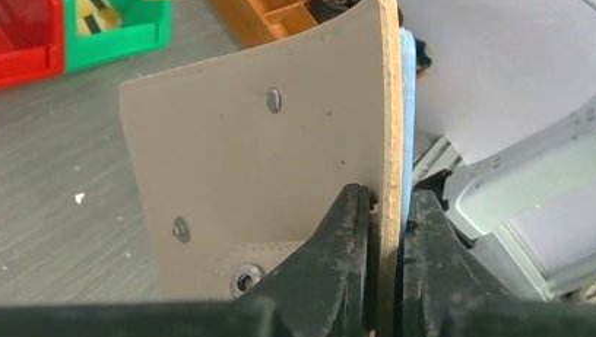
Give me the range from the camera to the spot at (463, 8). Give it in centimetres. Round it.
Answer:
About 88 cm
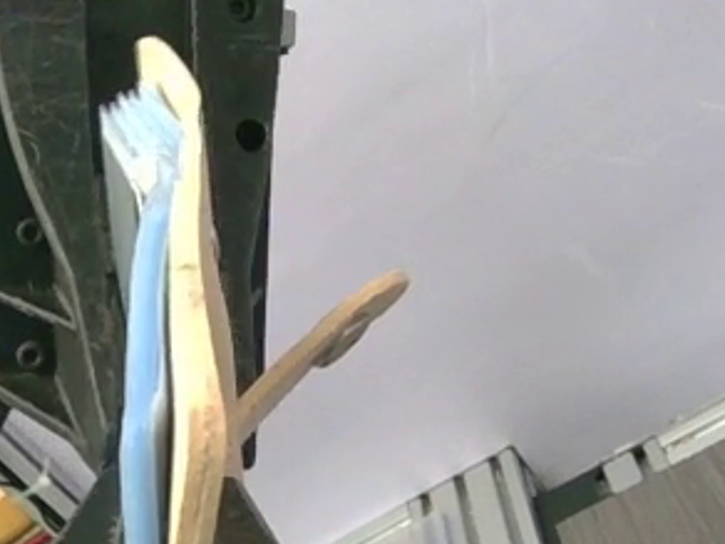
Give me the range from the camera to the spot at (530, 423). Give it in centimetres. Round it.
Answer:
About 80 cm
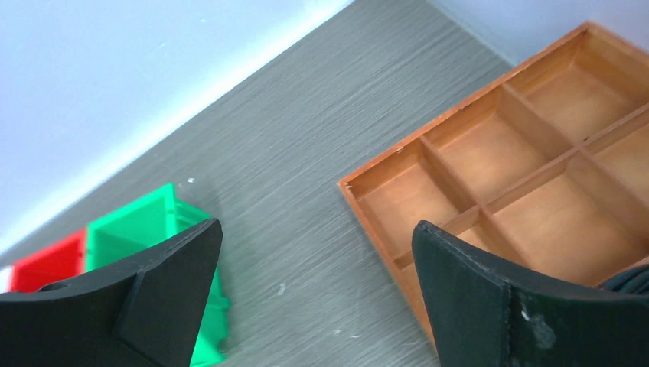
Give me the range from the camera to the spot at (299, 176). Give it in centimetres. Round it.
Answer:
About 39 cm
